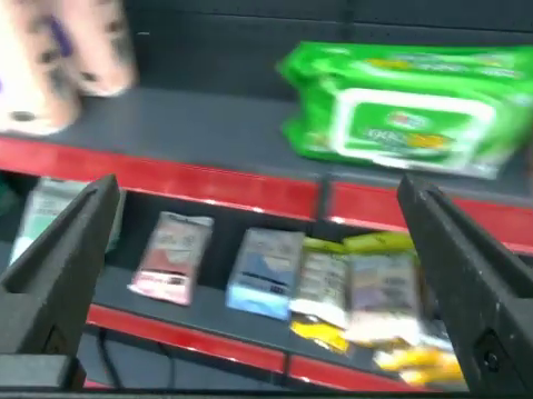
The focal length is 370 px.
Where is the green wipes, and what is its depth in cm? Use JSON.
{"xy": [430, 95], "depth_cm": 29.4}
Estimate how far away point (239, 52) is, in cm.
56.3
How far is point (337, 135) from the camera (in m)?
0.340
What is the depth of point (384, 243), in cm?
73.5
